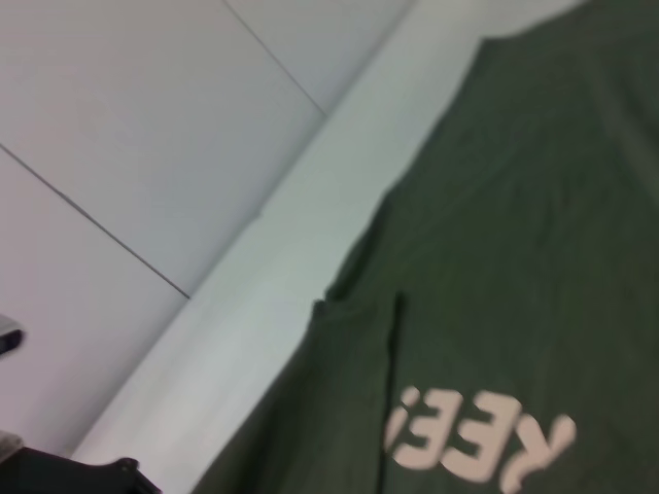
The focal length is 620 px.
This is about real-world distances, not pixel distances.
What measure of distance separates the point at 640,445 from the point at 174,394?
1.792ft

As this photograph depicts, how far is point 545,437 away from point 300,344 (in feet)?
0.907

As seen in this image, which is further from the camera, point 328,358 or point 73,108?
point 73,108

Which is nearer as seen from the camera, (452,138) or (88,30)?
(452,138)

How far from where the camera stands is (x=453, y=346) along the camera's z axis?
1.401ft

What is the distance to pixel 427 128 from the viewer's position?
2.396ft

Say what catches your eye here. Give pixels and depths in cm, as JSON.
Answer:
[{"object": "shirt", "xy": [536, 258], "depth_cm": 42.8}, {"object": "pale panelled wall", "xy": [155, 155], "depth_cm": 90.1}]

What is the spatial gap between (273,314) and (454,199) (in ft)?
0.794

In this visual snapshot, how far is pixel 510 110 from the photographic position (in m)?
0.603

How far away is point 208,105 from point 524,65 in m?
0.487

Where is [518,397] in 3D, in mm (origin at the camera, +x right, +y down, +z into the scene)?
(105, 85, 360)

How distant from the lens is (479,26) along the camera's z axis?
0.839m

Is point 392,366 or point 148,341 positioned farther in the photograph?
point 148,341

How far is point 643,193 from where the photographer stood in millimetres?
399

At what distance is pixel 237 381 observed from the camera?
0.634 meters

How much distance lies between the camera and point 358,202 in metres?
0.725

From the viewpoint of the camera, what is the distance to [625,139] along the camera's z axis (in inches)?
17.76

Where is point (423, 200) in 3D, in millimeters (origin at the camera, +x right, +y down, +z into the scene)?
(85, -48, 600)
